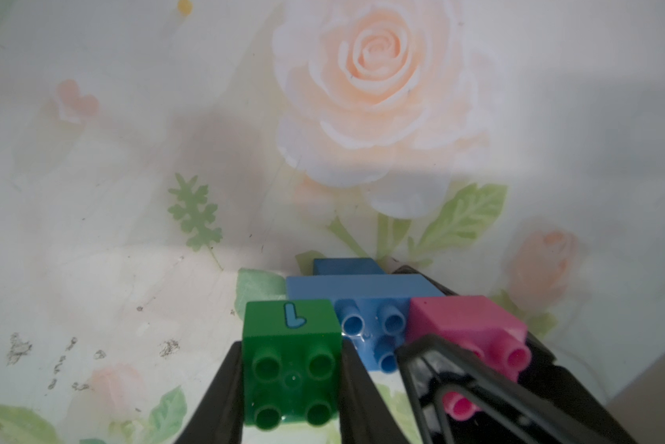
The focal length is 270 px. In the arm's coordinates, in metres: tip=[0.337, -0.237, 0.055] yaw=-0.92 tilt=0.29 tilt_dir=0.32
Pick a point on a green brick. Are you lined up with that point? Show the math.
Green brick: pixel (292, 371)
Spot straight below the gripper: (294, 357)
Error right in the image ≈ -0.002 m
Error up in the image ≈ 0.005 m, ignoring height (the point only appears below the landing spot because of the viewpoint)
Image right, in the arm's axes = (cos(yaw), sin(yaw)) = (cos(-0.92), sin(-0.92)) = (0.606, -0.796)
Image up, in the arm's axes = (-sin(yaw), cos(yaw)) = (0.796, 0.606)
Move = error right * image right + error up * image up = -0.002 * (0.606, -0.796) + 0.005 * (0.796, 0.606) = (0.003, 0.005) m
New position = tip + move = (0.337, -0.237) + (0.003, 0.005) = (0.340, -0.232) m
Length of the move = sqrt(0.003^2 + 0.005^2) = 0.006 m
Lined up (within 0.02 m)? 0.006 < 0.02, so yes
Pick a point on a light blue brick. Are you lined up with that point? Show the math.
Light blue brick: pixel (366, 290)
Spot straight below the gripper: (294, 357)
Error right in the image ≈ 0.032 m
Error up in the image ≈ 0.012 m
Image right, in the arm's axes = (cos(yaw), sin(yaw)) = (cos(-0.92), sin(-0.92)) = (0.606, -0.796)
Image up, in the arm's axes = (-sin(yaw), cos(yaw)) = (0.796, 0.606)
Move = error right * image right + error up * image up = 0.032 * (0.606, -0.796) + 0.012 * (0.796, 0.606) = (0.029, -0.018) m
New position = tip + move = (0.337, -0.237) + (0.029, -0.018) = (0.366, -0.255) m
Length of the move = sqrt(0.029^2 + (-0.018)^2) = 0.034 m
Lined up (within 0.02 m)? 0.034 >= 0.02, so no
